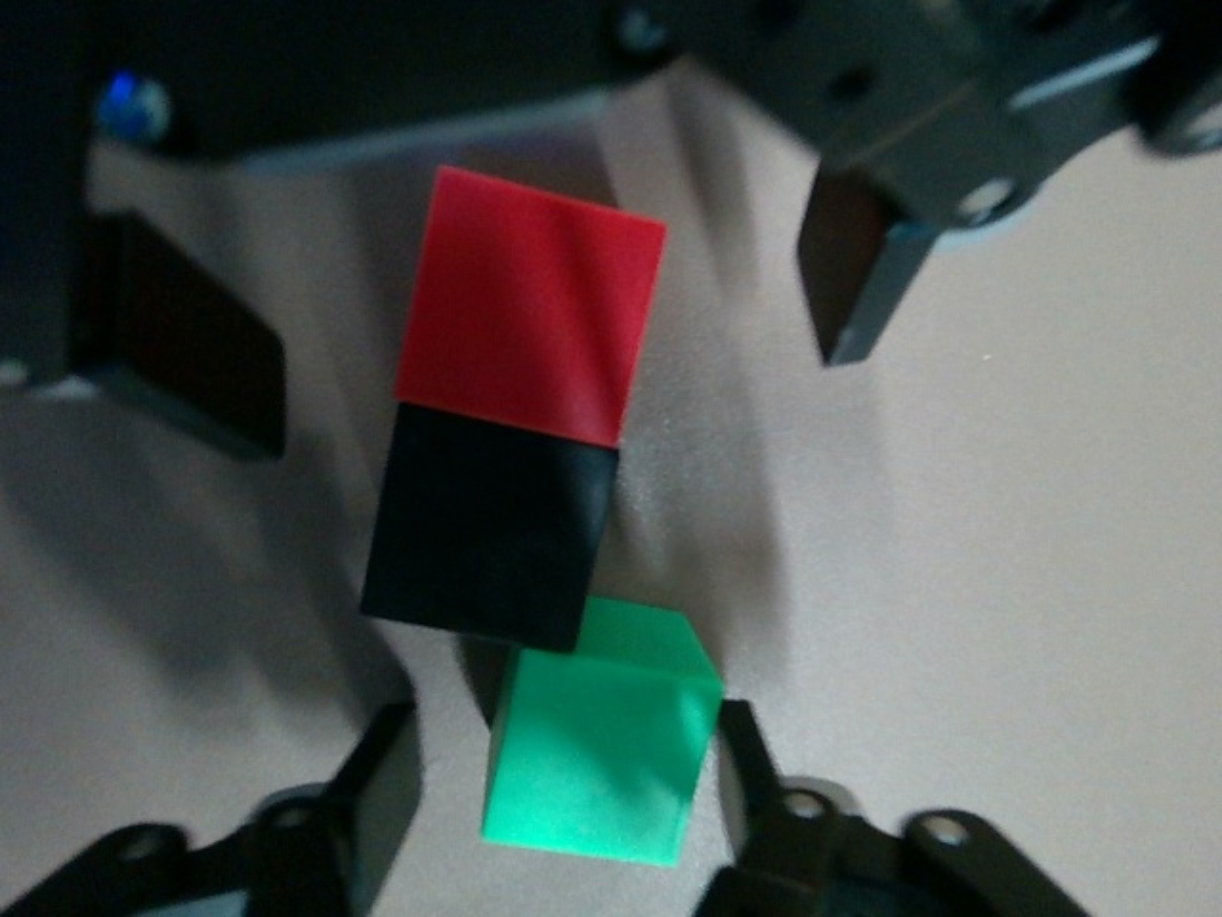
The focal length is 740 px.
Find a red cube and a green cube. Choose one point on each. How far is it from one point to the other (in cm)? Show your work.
Red cube: pixel (531, 308), depth ≈ 11.5 cm
Green cube: pixel (602, 746), depth ≈ 12.6 cm
Difference across the image ≈ 7.3 cm
Depth difference = 12.6 − 11.5 = 1.1 cm
Straight-line distance = √(difference across the image² + depth difference²) = √(7.3² + 1.1²) = 7.4 cm
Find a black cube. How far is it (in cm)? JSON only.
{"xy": [487, 526], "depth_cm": 11.9}
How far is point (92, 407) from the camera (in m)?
0.142
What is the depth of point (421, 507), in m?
0.118
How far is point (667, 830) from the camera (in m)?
0.129
